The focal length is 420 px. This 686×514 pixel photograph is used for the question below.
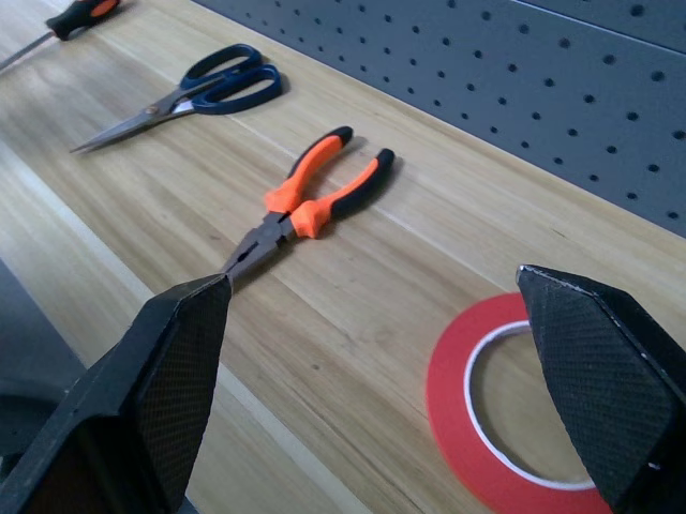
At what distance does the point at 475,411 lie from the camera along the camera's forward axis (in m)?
0.21

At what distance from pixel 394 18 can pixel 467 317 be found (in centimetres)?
21.1

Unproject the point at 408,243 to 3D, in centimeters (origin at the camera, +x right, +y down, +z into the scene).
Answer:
(4.4, -0.7, 26.5)

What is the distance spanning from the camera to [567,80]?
242mm

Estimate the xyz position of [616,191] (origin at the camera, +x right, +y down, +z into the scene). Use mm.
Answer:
(176, -40, 264)

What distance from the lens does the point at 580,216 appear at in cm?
26.7

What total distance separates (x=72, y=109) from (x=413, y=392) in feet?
1.20

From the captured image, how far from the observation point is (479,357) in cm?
22.0

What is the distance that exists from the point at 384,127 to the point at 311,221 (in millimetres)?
110

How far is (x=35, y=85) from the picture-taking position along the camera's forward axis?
387mm

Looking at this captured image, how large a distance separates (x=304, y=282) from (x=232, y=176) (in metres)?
0.11

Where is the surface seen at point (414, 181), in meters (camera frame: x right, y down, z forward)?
(0.053, -0.051, 0.291)

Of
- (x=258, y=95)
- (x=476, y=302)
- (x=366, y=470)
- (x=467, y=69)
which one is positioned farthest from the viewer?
(x=258, y=95)

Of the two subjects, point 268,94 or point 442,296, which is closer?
point 442,296

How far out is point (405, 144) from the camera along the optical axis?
0.31 meters

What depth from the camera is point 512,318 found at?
0.23m

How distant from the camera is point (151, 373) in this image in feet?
0.20

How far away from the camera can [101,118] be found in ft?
1.17

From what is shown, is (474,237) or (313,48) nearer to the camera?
(474,237)

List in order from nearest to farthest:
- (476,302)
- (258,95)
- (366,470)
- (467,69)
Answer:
(366,470), (476,302), (467,69), (258,95)

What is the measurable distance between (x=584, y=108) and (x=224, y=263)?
0.23m

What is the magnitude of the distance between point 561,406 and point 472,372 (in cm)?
13.7

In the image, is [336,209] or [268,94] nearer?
[336,209]
